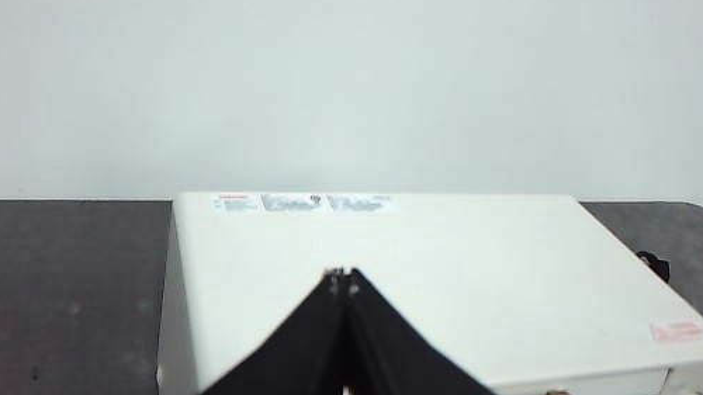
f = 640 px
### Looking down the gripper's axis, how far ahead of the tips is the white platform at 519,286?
About 275 millimeters

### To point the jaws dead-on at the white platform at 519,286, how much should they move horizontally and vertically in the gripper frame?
Right by 119 millimeters and down by 162 millimeters

